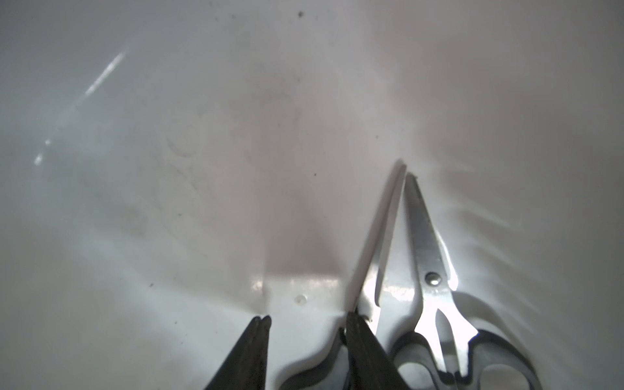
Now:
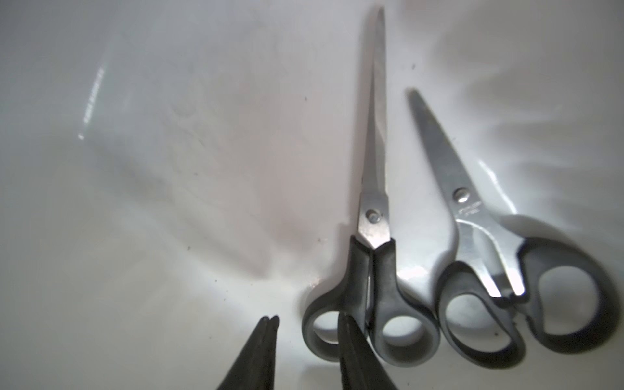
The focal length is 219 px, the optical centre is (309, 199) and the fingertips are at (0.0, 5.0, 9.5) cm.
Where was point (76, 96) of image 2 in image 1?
[59, 104]
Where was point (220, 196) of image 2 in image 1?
[202, 240]
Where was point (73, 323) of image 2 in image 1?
out of view
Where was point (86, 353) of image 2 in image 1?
out of view
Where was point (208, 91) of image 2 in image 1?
[213, 138]
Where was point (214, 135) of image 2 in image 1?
[210, 181]
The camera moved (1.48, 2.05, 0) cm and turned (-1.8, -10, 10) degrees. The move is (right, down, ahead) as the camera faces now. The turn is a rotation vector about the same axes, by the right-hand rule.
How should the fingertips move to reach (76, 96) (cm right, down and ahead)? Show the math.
Same point in image 1: (59, 104)
Lens distortion: small
With the camera's turn undone = (59, 104) rotated by (1.8, 10, -10) degrees = (121, 147)
Disparity in y = 147 - 96 = 51 px
Pixels from centre = 147 - 199 = -52 px
Depth = (focal length × move down - pixels from centre × move ahead) / disparity = (219 × 2.05 - (-52) × 0) / 51 = (448.95 - 0) / 51 = 448.95 / 51 = 8.8 cm
Right of the camera ≈ -9.4 cm
Down from the camera ≈ -3.9 cm
Offset = (right, down, depth) - fingertips = (-9.4, -3.9, 8.8) - (0.0, 5.0, 9.5) = (-9.4, -8.9, -0.7) cm
Between the fingers? no
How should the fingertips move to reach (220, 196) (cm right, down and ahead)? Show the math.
Same point in image 1: (202, 240)
Lens distortion: small
With the camera's turn undone = (202, 240) rotated by (1.8, 10, -10) degrees = (254, 244)
Disparity in y = 244 - 196 = 48 px
Pixels from centre = 244 - 199 = 45 px
Depth = (focal length × move down - pixels from centre × move ahead) / disparity = (219 × 2.05 - 45 × 0) / 48 = (448.95 - 0) / 48 = 448.95 / 48 = 9.4 cm
Right of the camera = (x - centre x) × depth / focal length = (220 - 309) × 9.4 / 219 = -3.8 cm
Down from the camera = (y - centre y) × depth / focal length = (196 - 199) × 9.4 / 219 = -0.1 cm
Offset = (right, down, depth) - fingertips = (-3.8, -0.1, 9.4) - (0.0, 5.0, 9.5) = (-3.8, -5.1, -0.1) cm
Between the fingers? no
